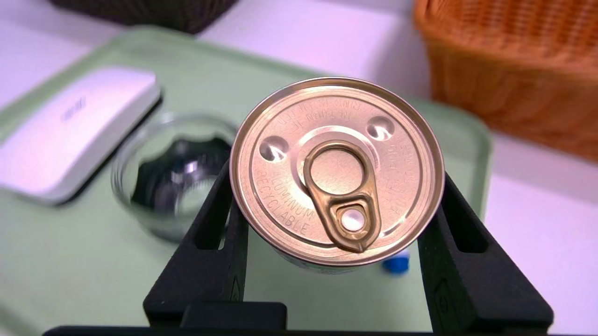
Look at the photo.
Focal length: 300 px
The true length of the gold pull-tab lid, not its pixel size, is 3.5 cm.
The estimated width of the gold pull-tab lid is 1.9 cm.
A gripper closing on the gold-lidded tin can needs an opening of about 6.8 cm.
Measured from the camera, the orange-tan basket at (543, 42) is 30.0 cm away.
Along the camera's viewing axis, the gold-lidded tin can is 9.6 cm out.
